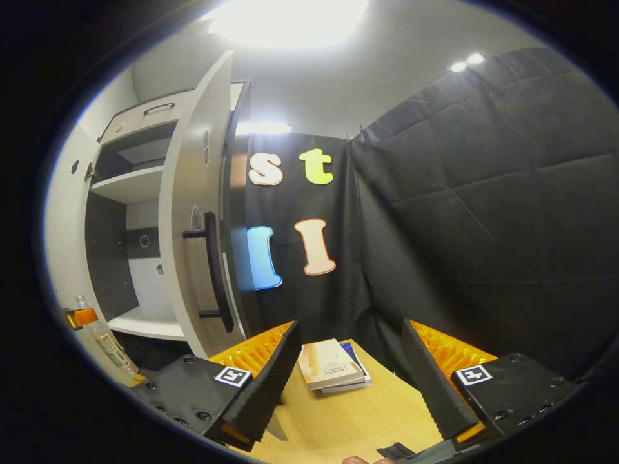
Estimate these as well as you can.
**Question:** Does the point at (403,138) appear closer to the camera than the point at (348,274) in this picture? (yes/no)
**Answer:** yes

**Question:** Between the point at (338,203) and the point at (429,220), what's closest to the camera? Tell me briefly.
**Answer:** the point at (429,220)

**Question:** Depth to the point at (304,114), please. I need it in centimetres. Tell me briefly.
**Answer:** Looks like 170.5cm.

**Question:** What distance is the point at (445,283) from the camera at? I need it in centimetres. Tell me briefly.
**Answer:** Depth: 61.1cm.

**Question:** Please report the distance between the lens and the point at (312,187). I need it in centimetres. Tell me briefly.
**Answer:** 112.9cm or so.

